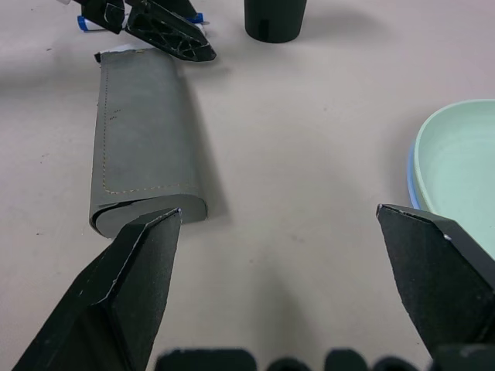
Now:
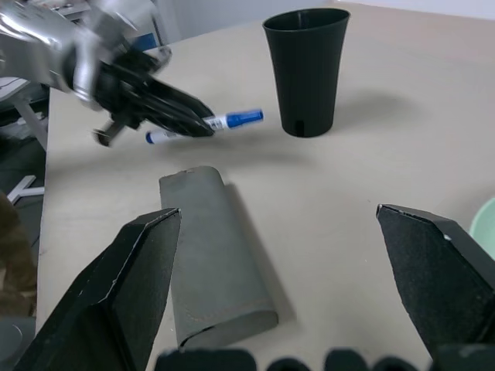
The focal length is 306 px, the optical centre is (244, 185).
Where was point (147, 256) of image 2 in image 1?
on the gripper
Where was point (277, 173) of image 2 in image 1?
[233, 75]
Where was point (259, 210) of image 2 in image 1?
[209, 108]
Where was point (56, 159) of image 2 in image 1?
out of view
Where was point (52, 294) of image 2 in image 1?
out of view
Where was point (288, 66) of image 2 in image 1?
out of view
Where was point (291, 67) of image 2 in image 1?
out of view
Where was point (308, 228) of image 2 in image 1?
[260, 130]
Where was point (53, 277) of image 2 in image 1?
out of view
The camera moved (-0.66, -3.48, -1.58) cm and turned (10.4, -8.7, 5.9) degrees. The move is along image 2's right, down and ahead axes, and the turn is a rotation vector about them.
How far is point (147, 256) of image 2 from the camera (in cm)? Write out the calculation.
In image 1: it moves with the camera, so can't triangulate
Depth ~ 7.4 cm
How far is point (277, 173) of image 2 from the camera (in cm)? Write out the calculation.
In image 1: (233, 75)
Lens distortion: small
Corrected for the turn = (233, 75) rotated by (-10.4, 8.7, -5.9) degrees = (271, 133)
Parallax in y = 133 - 173 = -40 px
Pixels from centre = 133 - 185 = -52 px
Depth = (focal length * move down - pixels from centre * move ahead) / parallax = (306 * (-3.48) - (-52) * (-1.58)) / (-40) = (-1064.88 - 82.16) / (-40) = -1147.04 / (-40) = 28.7 cm
